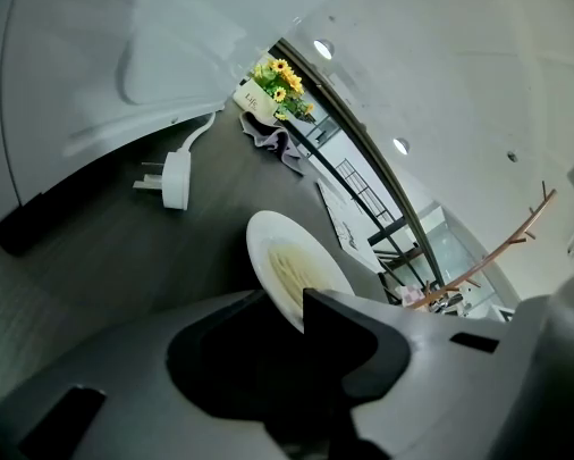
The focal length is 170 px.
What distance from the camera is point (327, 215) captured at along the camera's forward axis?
1.260 ft

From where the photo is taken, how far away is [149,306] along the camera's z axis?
0.070m

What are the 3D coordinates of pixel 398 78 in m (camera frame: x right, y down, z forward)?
(2.399, -3.088, 2.408)

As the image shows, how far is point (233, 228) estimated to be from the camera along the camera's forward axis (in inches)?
5.75

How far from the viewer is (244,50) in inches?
4.45

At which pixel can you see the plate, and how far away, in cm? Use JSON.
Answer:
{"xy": [264, 232], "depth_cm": 14.7}

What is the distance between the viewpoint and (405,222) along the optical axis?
1.004 m

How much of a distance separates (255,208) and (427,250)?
152.3 centimetres

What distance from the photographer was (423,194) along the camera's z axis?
3.953 meters

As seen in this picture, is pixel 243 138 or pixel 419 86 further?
pixel 419 86

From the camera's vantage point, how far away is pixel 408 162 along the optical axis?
4.270m

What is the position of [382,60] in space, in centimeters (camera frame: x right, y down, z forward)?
(206.8, -347.6, 230.6)

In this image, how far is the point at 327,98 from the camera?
1.834ft

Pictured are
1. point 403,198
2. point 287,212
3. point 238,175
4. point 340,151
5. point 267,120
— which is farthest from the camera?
point 340,151

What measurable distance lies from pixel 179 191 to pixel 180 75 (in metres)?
0.079

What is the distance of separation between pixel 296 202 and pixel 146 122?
0.778ft

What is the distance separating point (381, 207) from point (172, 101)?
5530 mm

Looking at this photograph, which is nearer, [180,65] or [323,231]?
[180,65]
